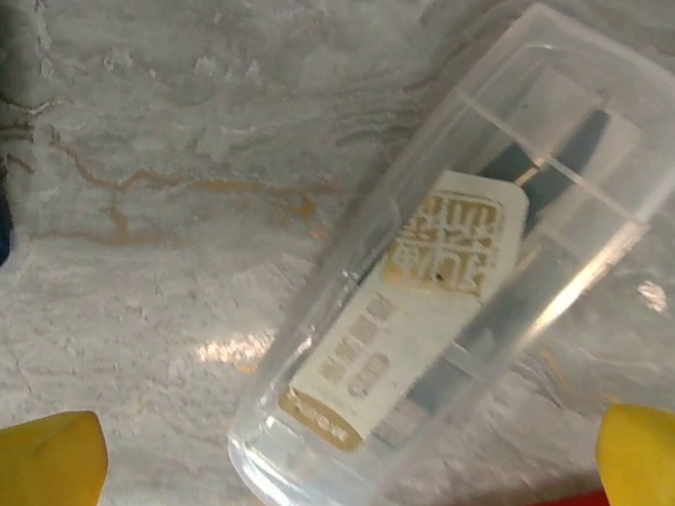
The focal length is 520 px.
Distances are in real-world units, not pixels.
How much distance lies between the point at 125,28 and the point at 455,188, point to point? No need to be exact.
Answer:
distance from the point at 125,28 to the point at 455,188 is roughly 85 millimeters
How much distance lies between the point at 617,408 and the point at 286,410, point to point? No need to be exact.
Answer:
distance from the point at 617,408 to the point at 286,410 is roughly 71 millimeters
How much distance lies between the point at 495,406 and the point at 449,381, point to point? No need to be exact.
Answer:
distance from the point at 495,406 to the point at 449,381 is roughly 25 millimeters
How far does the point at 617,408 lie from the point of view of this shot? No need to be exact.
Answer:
From where the picture was taken, the point at 617,408 is about 89 millimeters away.
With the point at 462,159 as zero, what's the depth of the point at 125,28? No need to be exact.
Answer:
Seen from the camera, the point at 125,28 lies further off than the point at 462,159 by about 21 millimeters.
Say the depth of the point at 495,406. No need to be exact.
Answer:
In this image, the depth of the point at 495,406 is roughly 132 millimeters.
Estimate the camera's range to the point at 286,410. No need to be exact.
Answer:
The camera sees the point at 286,410 at a depth of 126 millimeters.
